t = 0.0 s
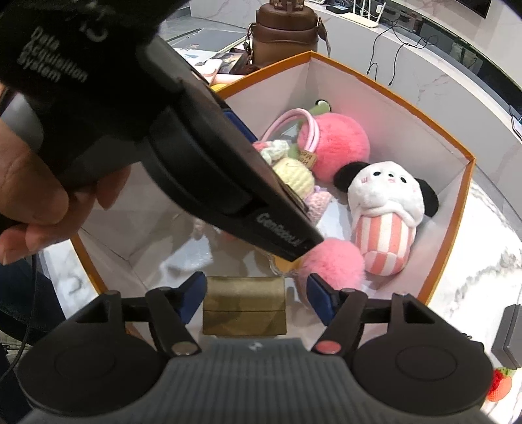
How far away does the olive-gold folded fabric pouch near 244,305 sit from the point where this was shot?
122 millimeters
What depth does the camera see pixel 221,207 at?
63 millimeters
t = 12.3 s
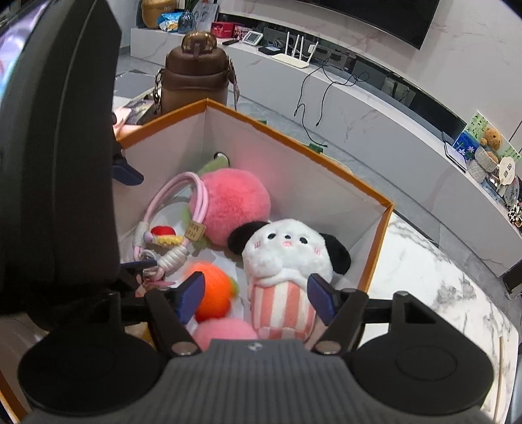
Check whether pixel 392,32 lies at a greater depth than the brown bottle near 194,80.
yep
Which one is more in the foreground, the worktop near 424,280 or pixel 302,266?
pixel 302,266
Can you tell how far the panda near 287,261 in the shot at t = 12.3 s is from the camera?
192 millimeters
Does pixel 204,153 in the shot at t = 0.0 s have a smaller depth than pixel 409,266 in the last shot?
yep
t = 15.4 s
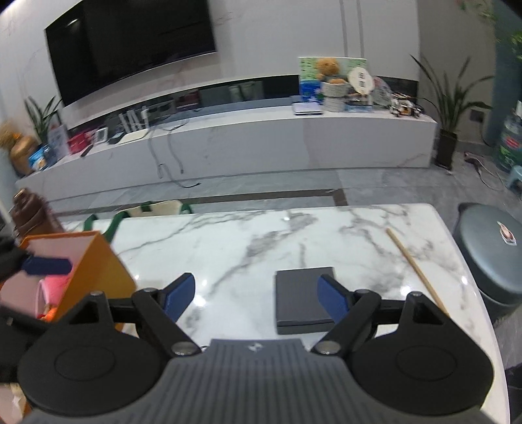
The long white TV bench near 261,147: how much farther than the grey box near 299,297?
999 millimeters
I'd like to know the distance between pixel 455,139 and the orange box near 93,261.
1713 millimeters
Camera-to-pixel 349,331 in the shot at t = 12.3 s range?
65 millimeters
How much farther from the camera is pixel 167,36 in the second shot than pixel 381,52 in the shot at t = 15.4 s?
364 millimeters
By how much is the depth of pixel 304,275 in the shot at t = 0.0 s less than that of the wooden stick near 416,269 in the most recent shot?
98 millimeters
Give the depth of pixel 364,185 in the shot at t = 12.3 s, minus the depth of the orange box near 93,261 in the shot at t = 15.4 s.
-54 millimeters
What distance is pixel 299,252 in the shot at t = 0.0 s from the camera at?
102 millimeters
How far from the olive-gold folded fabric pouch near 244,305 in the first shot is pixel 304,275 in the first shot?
85 millimeters
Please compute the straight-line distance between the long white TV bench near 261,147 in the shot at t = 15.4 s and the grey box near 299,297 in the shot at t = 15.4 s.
1104 millimeters
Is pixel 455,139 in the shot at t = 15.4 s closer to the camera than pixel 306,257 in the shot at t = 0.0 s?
nope
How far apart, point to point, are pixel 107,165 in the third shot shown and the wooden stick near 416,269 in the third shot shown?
1677 millimeters
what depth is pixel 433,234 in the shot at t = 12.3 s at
1002 millimeters
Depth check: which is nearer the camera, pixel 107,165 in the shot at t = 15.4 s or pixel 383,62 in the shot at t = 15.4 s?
pixel 383,62 in the shot at t = 15.4 s
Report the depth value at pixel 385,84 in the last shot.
1146 millimeters
